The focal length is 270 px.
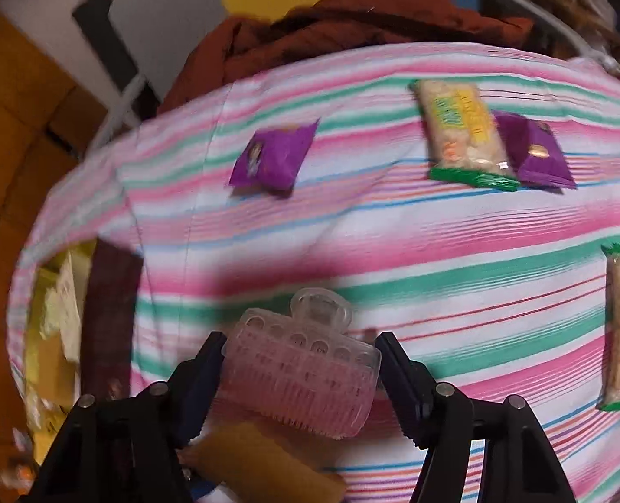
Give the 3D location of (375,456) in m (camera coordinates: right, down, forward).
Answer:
(0.035, 0.106, 0.105)

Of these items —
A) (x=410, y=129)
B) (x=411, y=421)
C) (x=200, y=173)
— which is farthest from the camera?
(x=200, y=173)

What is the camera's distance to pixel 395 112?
0.601ft

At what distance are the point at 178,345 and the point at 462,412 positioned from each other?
17.6cm

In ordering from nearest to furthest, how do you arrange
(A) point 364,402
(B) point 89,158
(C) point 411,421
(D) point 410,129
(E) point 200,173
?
(C) point 411,421, (A) point 364,402, (D) point 410,129, (E) point 200,173, (B) point 89,158

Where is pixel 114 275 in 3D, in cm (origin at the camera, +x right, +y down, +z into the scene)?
(-16.5, 1.8, 18.1)

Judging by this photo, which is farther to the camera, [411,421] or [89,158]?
[89,158]

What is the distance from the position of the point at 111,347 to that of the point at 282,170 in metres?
0.195

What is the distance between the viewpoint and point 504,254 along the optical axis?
12.6cm

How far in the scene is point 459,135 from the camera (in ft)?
0.463

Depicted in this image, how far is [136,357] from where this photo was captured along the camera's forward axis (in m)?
0.174

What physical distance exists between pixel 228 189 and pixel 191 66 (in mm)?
351

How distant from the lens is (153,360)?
0.166m

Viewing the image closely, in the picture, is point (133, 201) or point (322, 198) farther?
point (133, 201)

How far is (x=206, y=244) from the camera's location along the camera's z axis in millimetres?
193

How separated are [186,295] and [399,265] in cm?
14.7

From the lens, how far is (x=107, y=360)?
0.157m

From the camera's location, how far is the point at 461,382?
0.358 ft

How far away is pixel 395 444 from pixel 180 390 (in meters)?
0.108

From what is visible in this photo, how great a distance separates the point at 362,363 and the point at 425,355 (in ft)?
0.150

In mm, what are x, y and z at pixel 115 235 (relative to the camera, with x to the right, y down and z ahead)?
(-219, -21, 244)

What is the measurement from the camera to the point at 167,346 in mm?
166

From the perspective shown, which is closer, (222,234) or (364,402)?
(364,402)
